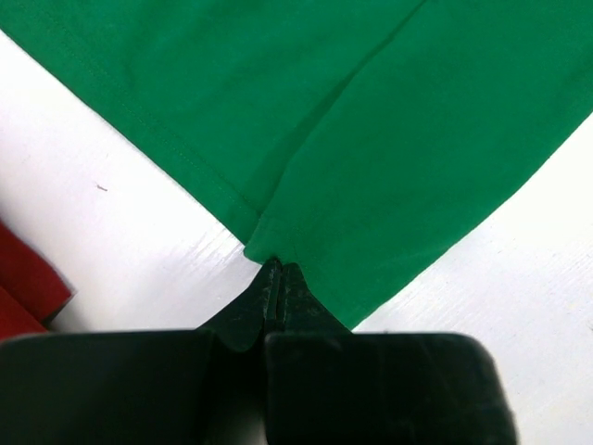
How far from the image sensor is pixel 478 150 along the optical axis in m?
0.193

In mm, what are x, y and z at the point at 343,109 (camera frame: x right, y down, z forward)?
(23, -62, 191)

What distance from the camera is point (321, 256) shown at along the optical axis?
0.204 meters

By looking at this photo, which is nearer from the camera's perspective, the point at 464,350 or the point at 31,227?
the point at 464,350

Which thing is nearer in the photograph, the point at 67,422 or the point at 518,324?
the point at 67,422

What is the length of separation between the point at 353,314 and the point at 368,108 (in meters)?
0.116

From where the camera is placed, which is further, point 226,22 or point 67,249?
point 67,249

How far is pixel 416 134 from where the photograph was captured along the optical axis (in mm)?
192

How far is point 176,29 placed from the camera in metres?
0.190

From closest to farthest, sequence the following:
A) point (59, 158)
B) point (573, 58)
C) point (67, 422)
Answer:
point (67, 422) → point (573, 58) → point (59, 158)

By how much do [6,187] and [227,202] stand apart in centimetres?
13.2

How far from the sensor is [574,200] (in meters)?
0.199

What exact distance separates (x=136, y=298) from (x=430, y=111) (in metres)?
0.201

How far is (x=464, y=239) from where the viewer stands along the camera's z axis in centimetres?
20.6

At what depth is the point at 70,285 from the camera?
222 mm

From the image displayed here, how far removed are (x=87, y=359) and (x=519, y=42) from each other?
22.5 centimetres

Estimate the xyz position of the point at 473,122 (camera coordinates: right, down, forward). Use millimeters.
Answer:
(92, -55, 190)

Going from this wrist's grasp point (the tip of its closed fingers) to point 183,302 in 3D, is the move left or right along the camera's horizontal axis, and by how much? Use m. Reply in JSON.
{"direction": "left", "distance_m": 0.065}

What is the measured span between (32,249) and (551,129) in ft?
0.998

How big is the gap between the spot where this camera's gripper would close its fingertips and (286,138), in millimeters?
80

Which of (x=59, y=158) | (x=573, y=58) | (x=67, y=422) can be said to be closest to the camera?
(x=67, y=422)

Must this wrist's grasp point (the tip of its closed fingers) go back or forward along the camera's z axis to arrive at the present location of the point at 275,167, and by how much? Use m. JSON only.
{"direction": "forward", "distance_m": 0.051}

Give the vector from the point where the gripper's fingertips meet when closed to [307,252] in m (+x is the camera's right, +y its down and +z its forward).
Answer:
(0.010, -0.002, 0.054)

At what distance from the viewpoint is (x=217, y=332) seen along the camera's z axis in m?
0.077

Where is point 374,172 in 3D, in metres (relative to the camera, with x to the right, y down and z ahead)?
(0.041, -0.030, 0.195)

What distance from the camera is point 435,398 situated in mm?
31

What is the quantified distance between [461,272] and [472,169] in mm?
59
